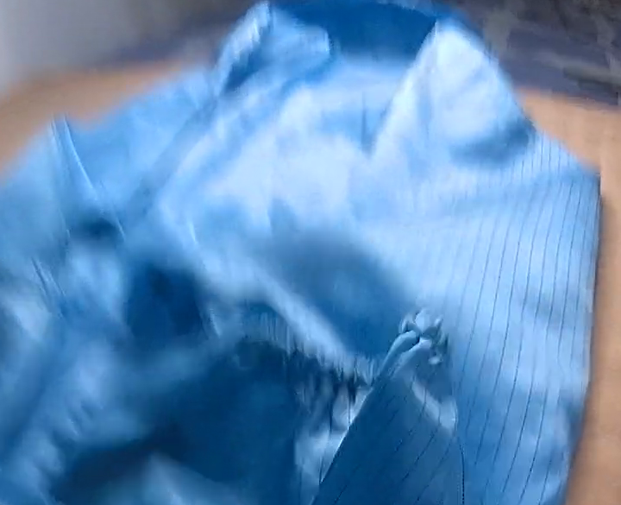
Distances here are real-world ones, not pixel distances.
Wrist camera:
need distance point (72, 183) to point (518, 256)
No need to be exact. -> around 20 cm
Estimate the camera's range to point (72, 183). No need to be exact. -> around 23 cm
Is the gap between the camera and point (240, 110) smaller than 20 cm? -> no
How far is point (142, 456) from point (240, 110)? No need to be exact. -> around 21 cm
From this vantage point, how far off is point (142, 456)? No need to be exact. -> around 14 cm
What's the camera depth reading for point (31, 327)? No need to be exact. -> around 18 cm
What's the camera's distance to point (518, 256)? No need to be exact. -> around 18 cm
